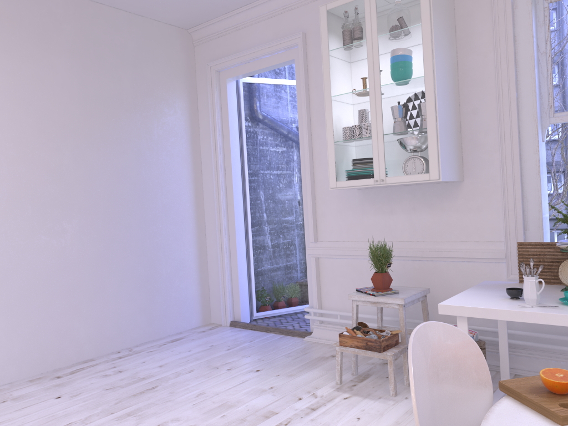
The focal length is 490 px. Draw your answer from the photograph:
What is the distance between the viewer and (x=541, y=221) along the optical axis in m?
3.05

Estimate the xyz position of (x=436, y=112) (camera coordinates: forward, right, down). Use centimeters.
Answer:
(300, 93, -61)

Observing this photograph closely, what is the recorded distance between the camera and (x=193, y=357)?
12.6ft

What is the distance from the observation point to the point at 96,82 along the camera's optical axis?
4080 millimetres

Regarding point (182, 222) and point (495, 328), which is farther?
point (182, 222)

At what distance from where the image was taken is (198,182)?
4.90 metres

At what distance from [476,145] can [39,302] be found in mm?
3309

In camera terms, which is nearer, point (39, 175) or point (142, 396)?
point (142, 396)

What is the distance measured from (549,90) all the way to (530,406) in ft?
8.24

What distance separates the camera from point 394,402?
2762mm

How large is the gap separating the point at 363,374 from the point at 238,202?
217 centimetres

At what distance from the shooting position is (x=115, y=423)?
2710mm

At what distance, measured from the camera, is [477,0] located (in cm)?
319

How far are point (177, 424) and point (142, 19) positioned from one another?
348 centimetres

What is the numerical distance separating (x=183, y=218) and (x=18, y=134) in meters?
1.63

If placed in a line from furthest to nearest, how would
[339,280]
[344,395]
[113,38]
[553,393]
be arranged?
[113,38] > [339,280] > [344,395] > [553,393]

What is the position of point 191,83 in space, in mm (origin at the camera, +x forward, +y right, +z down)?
(4872, -920, -1283)

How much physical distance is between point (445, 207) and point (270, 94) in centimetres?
238

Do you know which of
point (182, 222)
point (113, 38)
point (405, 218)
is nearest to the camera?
point (405, 218)

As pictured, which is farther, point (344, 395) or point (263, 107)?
point (263, 107)

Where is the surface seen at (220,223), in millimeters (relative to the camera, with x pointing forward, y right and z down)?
(4779, -617, 105)

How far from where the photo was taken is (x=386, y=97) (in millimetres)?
3197

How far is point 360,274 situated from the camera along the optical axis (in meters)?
3.84
